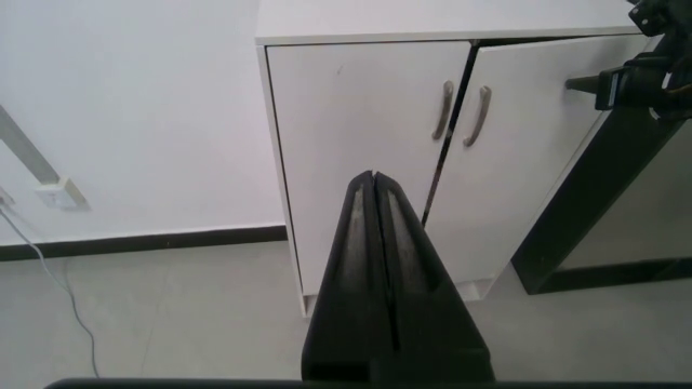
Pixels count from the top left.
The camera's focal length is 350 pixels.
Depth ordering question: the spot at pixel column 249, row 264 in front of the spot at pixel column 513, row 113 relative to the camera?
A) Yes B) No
B
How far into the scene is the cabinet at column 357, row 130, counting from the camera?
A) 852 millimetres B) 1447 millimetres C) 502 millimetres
C
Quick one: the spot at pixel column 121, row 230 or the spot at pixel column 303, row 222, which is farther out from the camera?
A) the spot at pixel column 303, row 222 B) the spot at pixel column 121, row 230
B
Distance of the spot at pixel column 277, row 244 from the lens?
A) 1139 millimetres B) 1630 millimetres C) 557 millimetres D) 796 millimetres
A
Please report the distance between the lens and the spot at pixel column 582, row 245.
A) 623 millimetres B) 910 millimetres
B
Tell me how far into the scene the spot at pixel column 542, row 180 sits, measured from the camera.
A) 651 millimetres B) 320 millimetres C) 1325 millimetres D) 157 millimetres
A
